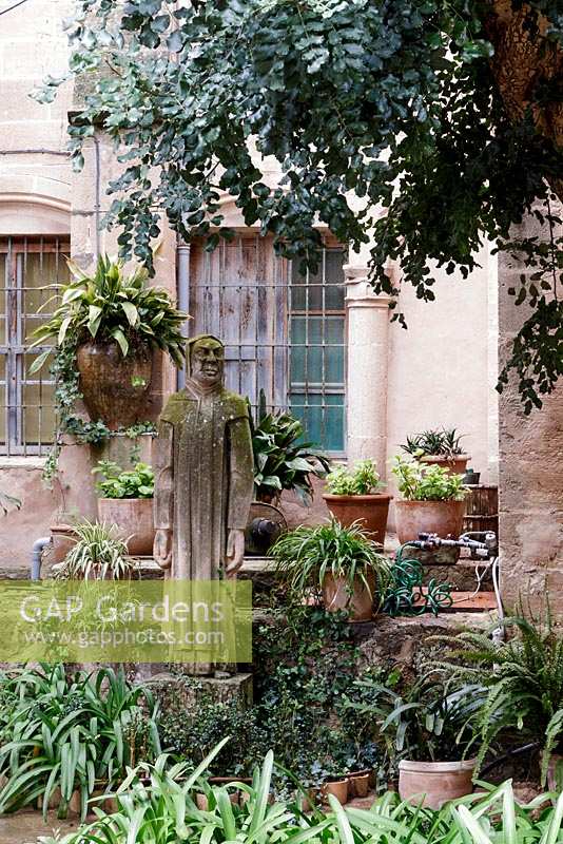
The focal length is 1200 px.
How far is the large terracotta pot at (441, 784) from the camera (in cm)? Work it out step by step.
Opposite edges: (398, 785), (472, 784)
Real size ≈ 32.1 cm
Apparent size = √((472 - 398)² + (785 - 784)²) = 74 px
Distance = focal length × real size / apparent size = 1200 × 32.1 / 74 = 520.5 cm
